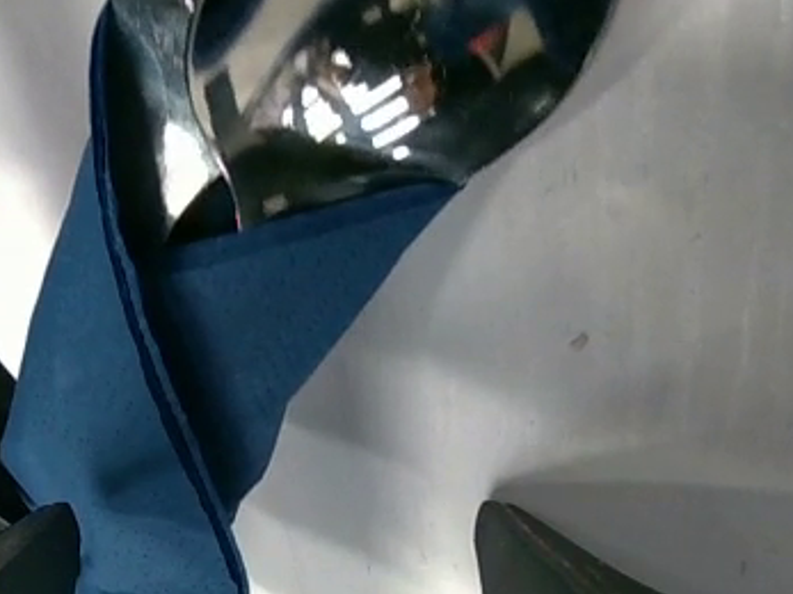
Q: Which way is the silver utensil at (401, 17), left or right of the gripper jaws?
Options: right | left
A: right
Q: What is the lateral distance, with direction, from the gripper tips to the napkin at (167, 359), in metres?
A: Left by 0.017m
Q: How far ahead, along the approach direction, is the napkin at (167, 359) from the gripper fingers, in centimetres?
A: 1.4cm
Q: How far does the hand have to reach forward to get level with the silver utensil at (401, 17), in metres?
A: 0.015m
